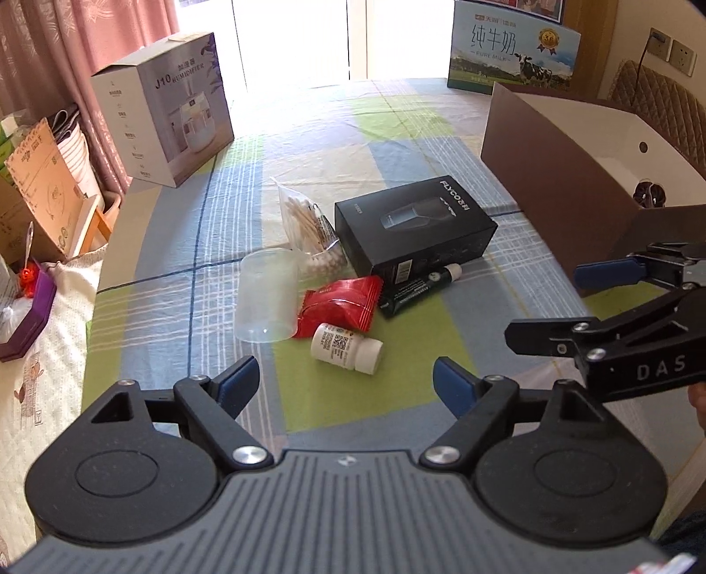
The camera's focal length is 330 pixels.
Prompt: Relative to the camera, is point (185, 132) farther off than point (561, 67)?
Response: No

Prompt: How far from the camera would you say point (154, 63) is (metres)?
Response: Measured from the camera, point (154, 63) is 0.254 m away.

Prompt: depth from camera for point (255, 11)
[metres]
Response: The image puts point (255, 11) at a depth of 1.074 m.

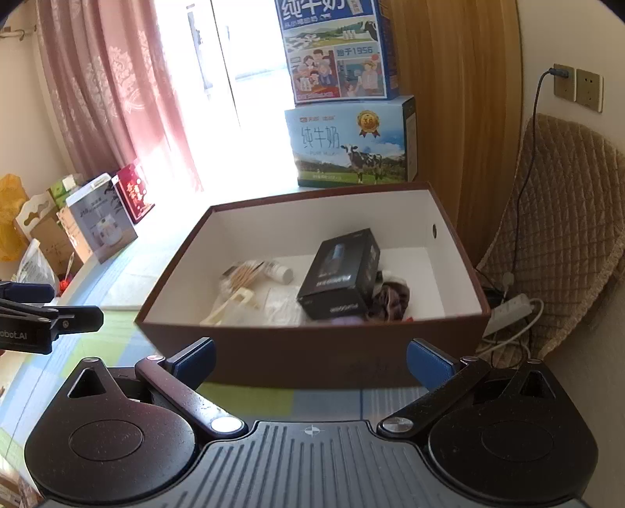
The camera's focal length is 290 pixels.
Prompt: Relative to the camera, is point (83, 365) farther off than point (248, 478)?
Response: Yes

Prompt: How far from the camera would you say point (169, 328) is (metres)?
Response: Measured from the camera, point (169, 328) is 0.249 m away.

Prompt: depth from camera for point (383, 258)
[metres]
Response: The image puts point (383, 258) at a depth of 0.438 m.

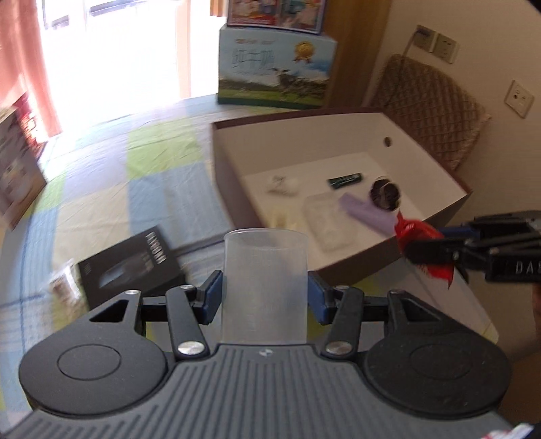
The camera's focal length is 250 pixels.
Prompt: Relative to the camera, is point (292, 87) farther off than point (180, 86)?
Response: No

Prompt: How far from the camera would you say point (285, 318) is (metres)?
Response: Measured from the camera, point (285, 318) is 0.120 m away.

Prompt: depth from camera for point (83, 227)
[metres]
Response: The image puts point (83, 227) at a depth of 0.316 m.

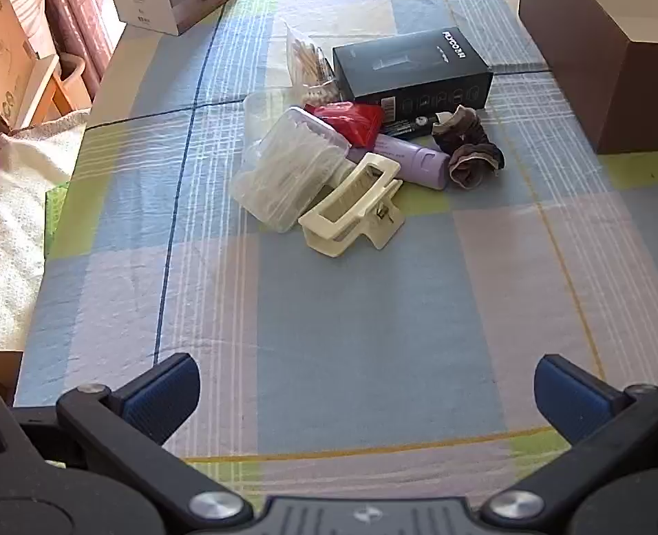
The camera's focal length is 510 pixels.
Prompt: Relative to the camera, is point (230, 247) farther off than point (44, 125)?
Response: No

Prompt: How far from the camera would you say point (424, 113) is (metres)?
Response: Measured from the camera, point (424, 113) is 0.422 m away.

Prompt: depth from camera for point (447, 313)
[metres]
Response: The image puts point (447, 313) at a depth of 0.321 m.

